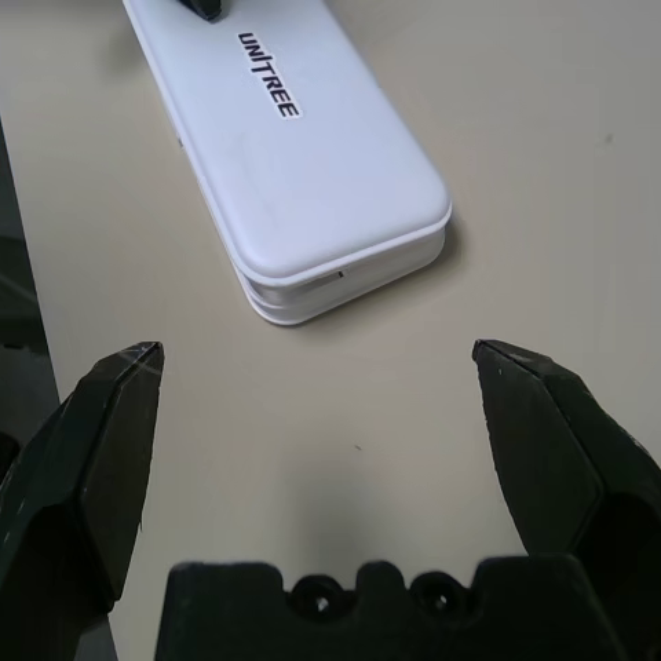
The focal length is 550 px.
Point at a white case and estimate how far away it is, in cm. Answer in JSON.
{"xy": [329, 203], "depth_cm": 21.0}
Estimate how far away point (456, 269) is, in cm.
22.0
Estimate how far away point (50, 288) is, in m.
0.242
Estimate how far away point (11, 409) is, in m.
1.041
